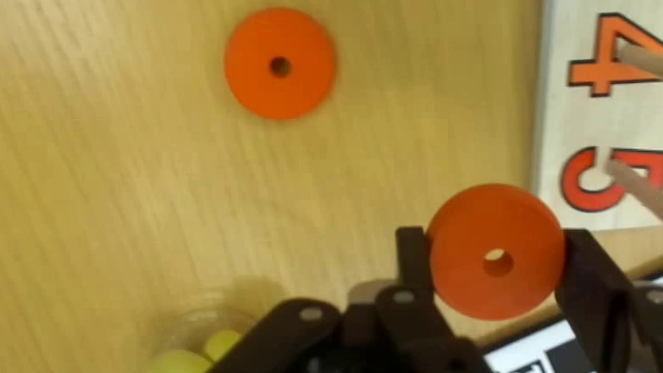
From the viewpoint of this shot, is the table seen at x=50, y=129 under 10 cm away? Write 1 for yes and 0 for no.

0

If I'm looking through this camera, how far away is the spot at x=414, y=262? A rough figure will do.

14 cm.

Along the viewing direction, how far away is the spot at x=465, y=273? A rough figure will do.

16 cm.

Could you estimate how far the spot at x=47, y=349 is from the camera? A rough figure will do.

26 cm.

depth from camera for the spot at x=388, y=17
A rough figure will do.

21 cm.

Between the spot at x=216, y=183 and the table seen at x=50, y=129, what's the distance? A rough figure will do.

6 cm.

Report the depth value at the spot at x=216, y=183. A rough figure will do.

23 cm.

Estimate how far from the lens the spot at x=69, y=56 is. A rough figure will do.

21 cm.

